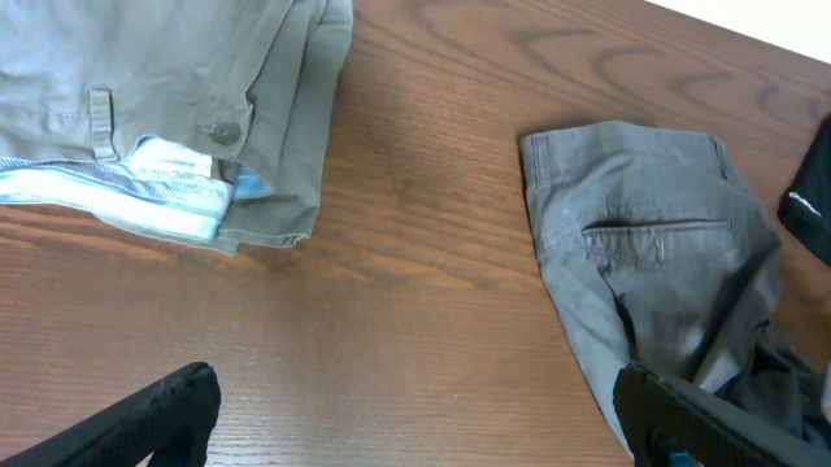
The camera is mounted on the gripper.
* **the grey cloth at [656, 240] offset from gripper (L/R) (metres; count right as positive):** 0.21
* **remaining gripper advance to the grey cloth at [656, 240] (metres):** 0.26
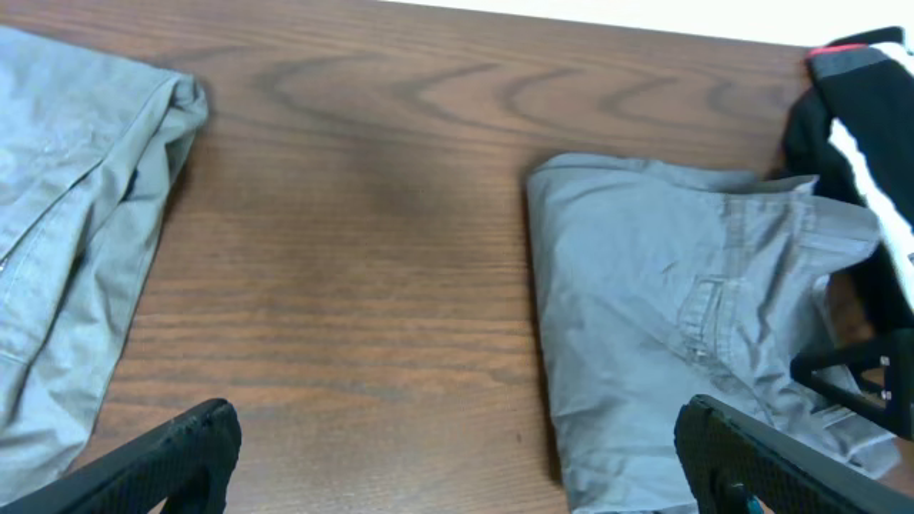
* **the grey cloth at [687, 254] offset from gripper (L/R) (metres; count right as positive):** 0.17
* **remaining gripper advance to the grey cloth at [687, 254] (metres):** 0.25
